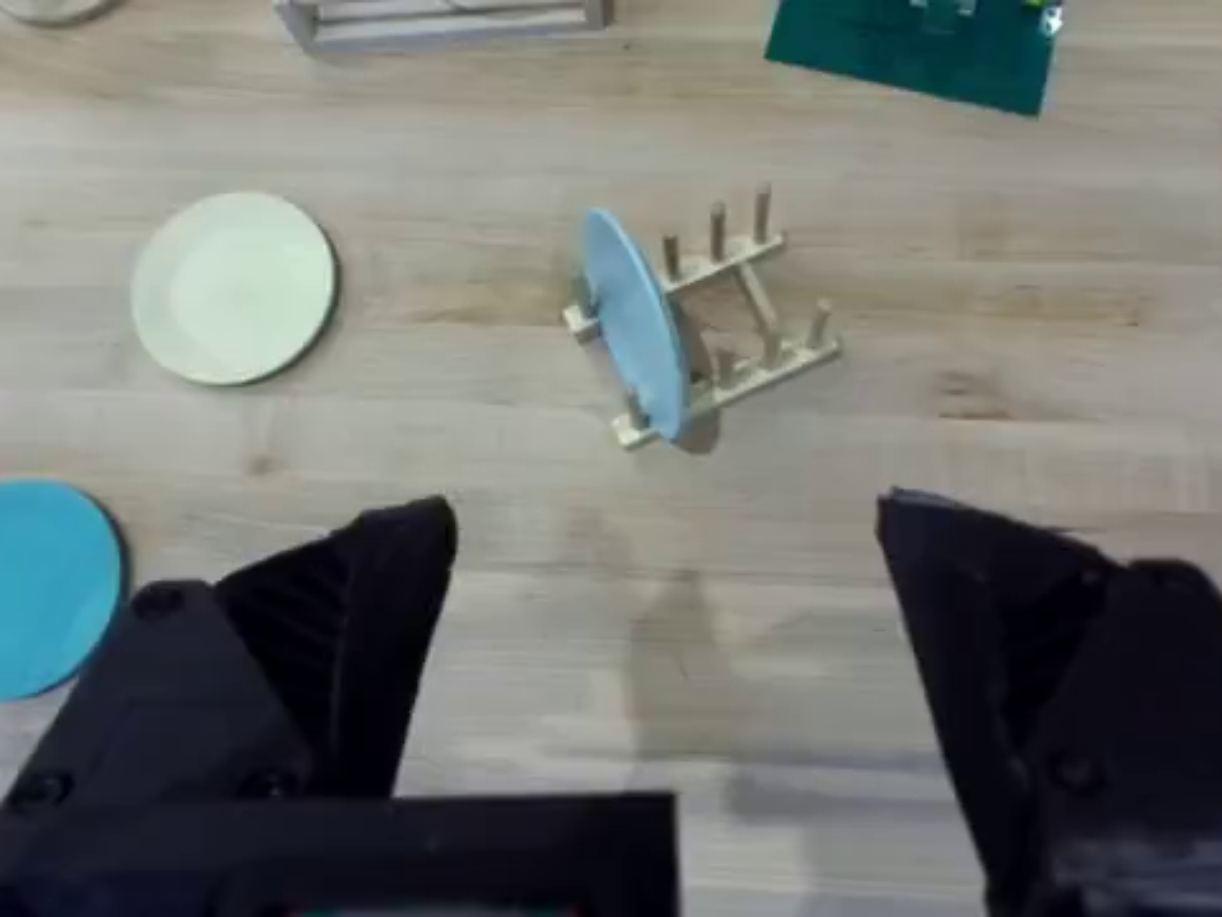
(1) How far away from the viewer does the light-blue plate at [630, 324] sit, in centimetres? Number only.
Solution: 45.8
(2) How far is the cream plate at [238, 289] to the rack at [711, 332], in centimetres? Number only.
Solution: 26.8
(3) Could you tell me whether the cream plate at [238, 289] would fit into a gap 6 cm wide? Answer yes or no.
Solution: No
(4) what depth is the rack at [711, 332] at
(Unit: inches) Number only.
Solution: 20.1
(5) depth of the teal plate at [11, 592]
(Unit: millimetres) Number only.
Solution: 490
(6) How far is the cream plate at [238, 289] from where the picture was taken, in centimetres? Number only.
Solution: 52.5
